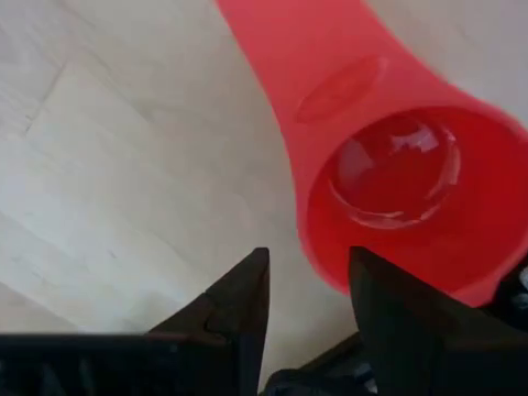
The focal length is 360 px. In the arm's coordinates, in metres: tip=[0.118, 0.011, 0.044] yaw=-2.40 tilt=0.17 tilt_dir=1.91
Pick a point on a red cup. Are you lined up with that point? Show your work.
Red cup: pixel (426, 187)
Going straight down, the gripper lands at: (306, 184)
Offset right in the picture ≈ 0.048 m
Offset up in the picture ≈ 0.005 m
Picture right, in the arm's axes = (cos(yaw), sin(yaw)) = (cos(-2.40), sin(-2.40)) = (-0.737, -0.675)
Picture up, in the arm's axes = (-sin(yaw), cos(yaw)) = (0.675, -0.737)
Move = offset right × picture right + offset up × picture up = 0.048 × (-0.737, -0.675) + 0.005 × (0.675, -0.737) = (-0.032, -0.036) m
New position = tip + move = (0.118, 0.011) + (-0.032, -0.036) = (0.086, -0.025) m
Distance to move = √((-0.032)² + (-0.036)²) = 0.048 m
Lined up (within 0.02 m)? 0.048 ≥ 0.02, so no
